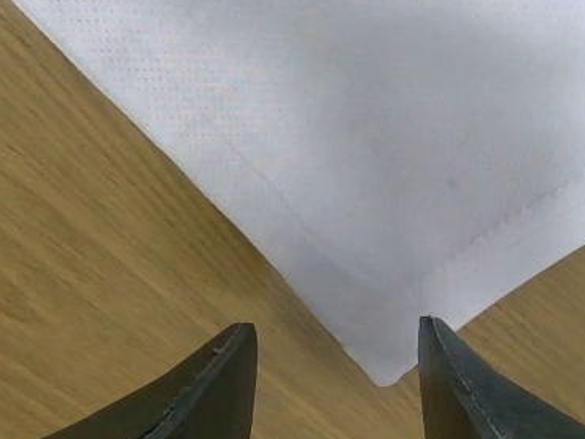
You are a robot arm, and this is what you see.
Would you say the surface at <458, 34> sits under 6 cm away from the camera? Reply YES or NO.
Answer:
NO
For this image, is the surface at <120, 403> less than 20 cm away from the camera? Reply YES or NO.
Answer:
YES
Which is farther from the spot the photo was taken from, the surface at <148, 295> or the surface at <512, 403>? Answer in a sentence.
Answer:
The surface at <148, 295> is the farther one.
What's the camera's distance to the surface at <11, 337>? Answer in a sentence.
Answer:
It's 17.6 cm away.
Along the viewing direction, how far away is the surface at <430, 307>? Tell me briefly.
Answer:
Depth: 16.2 cm.
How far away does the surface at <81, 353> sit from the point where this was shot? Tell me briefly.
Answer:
Roughly 17.7 cm.
